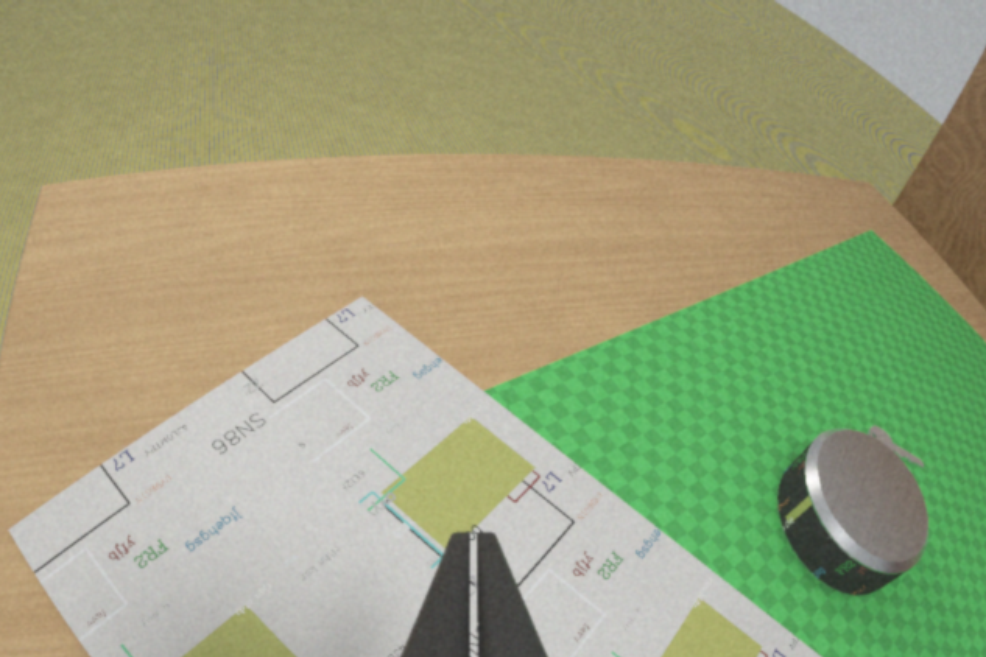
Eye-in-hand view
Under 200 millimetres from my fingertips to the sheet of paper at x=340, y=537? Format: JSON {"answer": true}
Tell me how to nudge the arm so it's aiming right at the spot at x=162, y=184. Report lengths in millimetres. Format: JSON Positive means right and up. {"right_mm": -198, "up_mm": 62}
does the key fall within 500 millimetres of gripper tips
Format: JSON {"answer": true}
